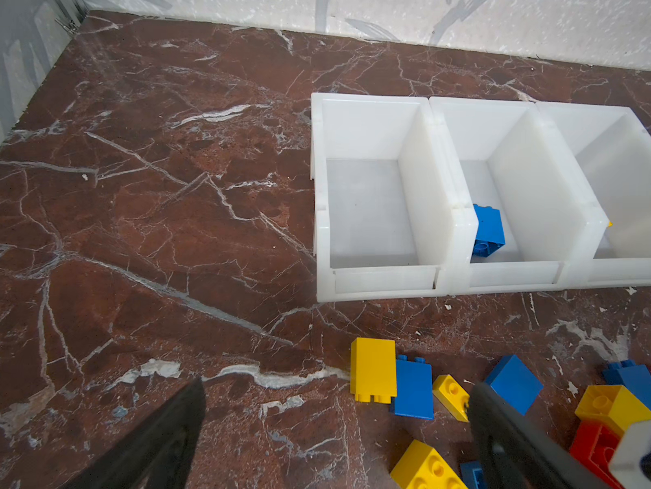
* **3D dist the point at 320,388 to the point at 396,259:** 13.7cm
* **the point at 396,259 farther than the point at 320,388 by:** 5.2cm
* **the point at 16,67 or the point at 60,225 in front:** the point at 60,225
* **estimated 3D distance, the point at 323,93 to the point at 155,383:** 28.0cm
